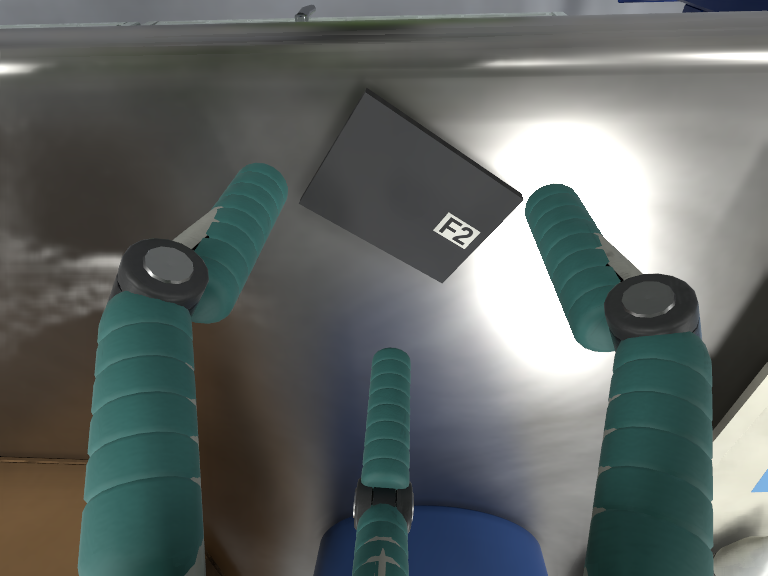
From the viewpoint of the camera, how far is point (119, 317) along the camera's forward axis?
69mm

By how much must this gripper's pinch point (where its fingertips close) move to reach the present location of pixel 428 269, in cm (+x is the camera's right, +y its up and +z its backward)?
(1.5, 0.5, -6.4)

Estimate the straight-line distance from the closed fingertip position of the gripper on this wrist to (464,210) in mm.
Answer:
58

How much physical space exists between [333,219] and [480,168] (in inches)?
2.34

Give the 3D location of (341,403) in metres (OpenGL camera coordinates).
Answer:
(-0.025, -0.069, -0.268)

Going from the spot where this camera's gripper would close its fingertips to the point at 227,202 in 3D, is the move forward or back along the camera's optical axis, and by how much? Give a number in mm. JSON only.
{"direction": "back", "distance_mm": 30}

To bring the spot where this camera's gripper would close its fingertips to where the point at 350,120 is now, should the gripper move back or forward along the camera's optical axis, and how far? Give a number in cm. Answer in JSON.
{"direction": "forward", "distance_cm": 2.4}

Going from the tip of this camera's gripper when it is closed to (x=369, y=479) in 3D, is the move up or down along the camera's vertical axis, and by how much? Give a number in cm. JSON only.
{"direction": "down", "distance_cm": 5.7}

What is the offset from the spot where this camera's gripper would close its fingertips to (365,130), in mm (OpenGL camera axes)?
(-11, 51, -26)

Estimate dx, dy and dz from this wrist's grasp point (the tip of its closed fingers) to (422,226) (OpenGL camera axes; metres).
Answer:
(0.011, 0.021, -0.050)

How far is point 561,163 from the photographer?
0.542ft

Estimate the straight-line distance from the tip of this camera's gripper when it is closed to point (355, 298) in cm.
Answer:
8.6

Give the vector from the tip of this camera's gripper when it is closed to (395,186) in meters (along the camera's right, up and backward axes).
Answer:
(0.000, 0.035, -0.039)

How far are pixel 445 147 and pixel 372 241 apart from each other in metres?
0.048

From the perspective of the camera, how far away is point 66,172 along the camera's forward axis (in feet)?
0.583

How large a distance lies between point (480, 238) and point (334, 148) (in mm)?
67

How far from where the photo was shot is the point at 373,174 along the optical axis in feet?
0.546

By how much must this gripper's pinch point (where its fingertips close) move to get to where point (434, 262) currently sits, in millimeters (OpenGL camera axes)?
(17, 7, -61)

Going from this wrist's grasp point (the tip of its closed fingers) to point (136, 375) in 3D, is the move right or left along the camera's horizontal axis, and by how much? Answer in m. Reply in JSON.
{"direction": "left", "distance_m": 0.039}

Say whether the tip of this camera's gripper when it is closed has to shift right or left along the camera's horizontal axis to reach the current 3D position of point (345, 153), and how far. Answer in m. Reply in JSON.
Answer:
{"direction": "left", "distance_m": 0.018}
